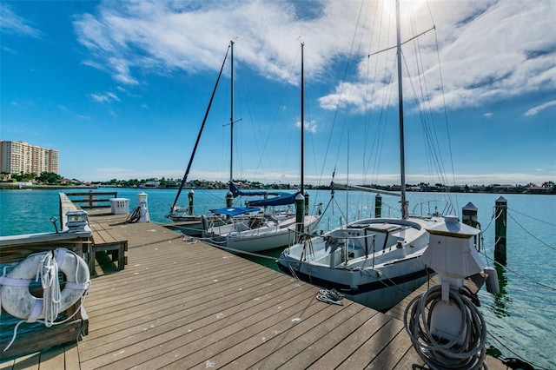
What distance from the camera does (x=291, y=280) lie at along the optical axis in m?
4.88

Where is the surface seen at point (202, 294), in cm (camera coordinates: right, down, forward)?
(-126, 183, 414)

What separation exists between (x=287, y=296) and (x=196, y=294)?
1512 millimetres

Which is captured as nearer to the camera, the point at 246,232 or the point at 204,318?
the point at 204,318

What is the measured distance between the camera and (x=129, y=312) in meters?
3.47

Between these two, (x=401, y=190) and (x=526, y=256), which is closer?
(x=401, y=190)

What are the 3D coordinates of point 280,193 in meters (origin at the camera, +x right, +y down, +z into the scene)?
(0.15, 0.56, 16.73)

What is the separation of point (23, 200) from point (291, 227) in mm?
45880

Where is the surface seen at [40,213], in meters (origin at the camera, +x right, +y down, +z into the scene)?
(-20.65, 2.45, 21.44)

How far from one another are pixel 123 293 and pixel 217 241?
608 centimetres

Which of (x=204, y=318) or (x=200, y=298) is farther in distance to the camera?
(x=200, y=298)

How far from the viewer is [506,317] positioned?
20.4 feet

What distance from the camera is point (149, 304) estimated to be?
3.73 m

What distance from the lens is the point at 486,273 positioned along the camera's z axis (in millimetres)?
6031

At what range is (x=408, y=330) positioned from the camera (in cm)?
262

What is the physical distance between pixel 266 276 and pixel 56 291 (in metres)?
3.31

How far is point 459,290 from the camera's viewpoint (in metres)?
2.59

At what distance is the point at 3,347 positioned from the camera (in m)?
2.27

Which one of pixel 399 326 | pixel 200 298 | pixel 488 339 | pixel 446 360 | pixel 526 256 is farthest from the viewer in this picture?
pixel 526 256

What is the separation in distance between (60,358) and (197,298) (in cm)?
174

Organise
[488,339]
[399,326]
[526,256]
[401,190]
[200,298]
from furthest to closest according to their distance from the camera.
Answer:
[526,256]
[401,190]
[488,339]
[200,298]
[399,326]

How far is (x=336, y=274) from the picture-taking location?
221 inches

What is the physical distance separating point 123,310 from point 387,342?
3542 millimetres
